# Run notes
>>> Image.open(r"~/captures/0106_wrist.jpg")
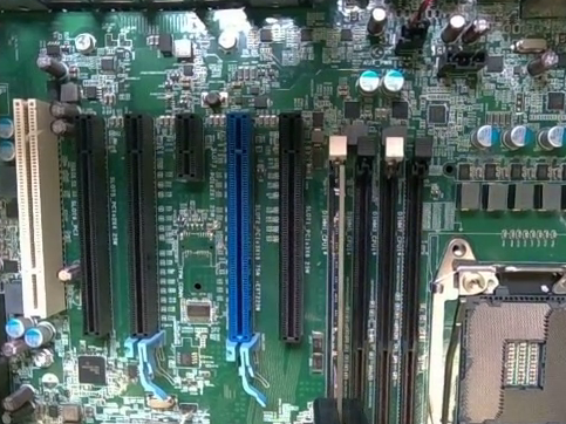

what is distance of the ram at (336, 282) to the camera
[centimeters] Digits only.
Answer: 18.7
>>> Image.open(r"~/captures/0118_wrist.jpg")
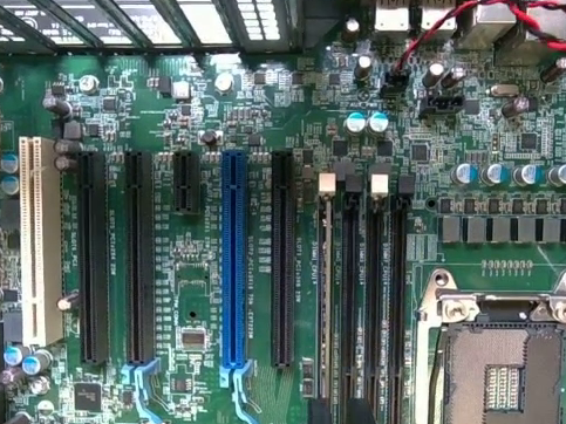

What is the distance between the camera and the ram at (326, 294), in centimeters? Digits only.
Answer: 19.3
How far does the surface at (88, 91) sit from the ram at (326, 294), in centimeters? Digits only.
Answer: 13.4
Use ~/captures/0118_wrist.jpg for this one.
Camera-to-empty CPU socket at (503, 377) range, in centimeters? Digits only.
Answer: 19.0
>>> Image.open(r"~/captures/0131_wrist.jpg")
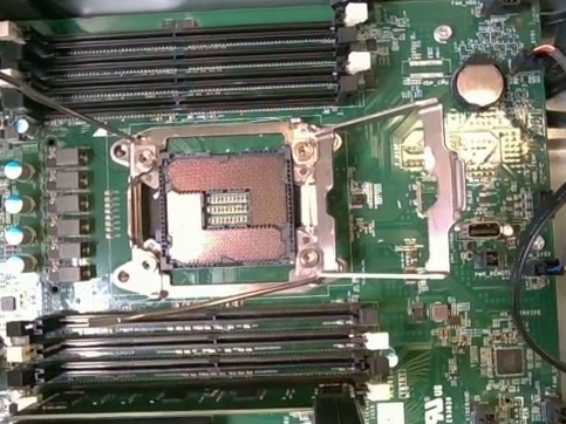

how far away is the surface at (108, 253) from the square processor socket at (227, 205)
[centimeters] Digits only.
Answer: 5.8
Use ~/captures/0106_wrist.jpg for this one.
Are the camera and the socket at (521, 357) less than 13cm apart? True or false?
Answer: false
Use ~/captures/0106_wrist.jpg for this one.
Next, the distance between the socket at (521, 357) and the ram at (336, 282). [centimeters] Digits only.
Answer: 8.2
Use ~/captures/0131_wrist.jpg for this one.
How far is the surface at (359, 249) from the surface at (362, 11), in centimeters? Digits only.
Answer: 9.9
